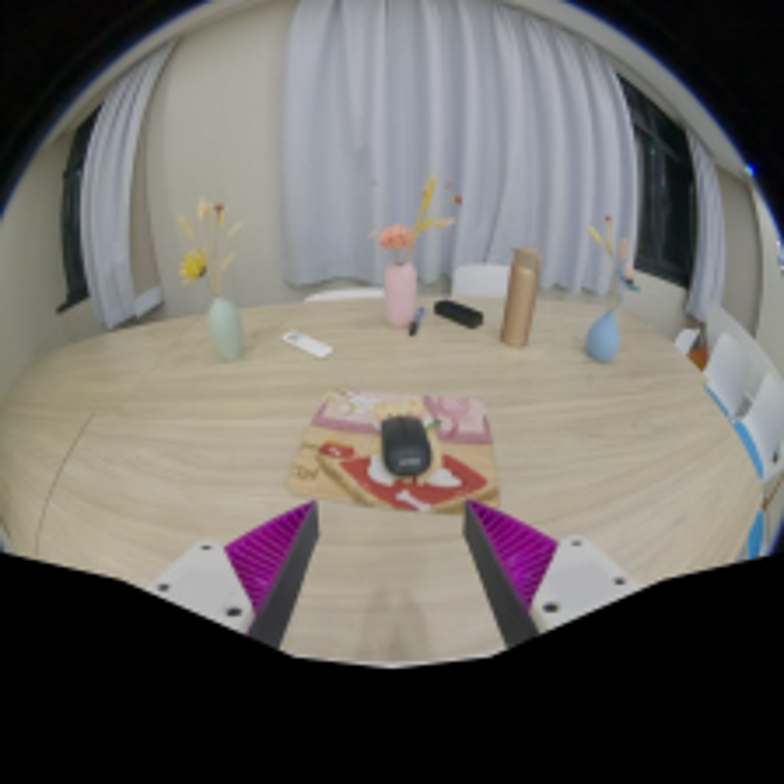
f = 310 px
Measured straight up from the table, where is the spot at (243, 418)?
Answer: 0.0cm
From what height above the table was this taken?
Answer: 30.1cm
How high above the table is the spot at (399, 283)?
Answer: 11.0cm
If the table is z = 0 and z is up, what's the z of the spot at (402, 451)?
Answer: 3.6cm
